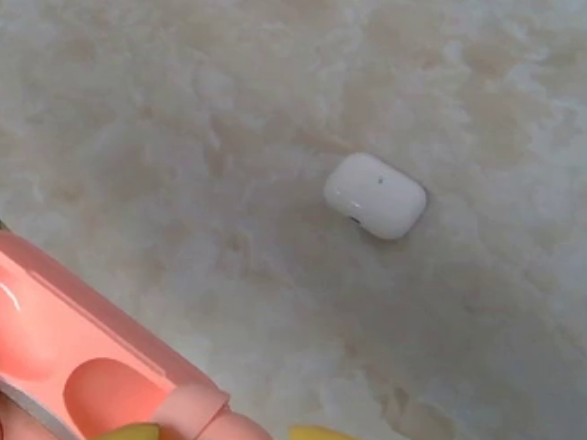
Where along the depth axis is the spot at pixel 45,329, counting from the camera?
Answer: ~0.104 meters.
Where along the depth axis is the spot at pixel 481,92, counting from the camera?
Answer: ~0.517 meters.
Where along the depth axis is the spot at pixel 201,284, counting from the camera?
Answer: ~0.426 meters.
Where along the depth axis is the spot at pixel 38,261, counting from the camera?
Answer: ~0.106 meters.
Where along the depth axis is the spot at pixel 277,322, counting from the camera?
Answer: ~0.417 meters.
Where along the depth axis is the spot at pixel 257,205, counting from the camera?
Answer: ~0.456 meters.
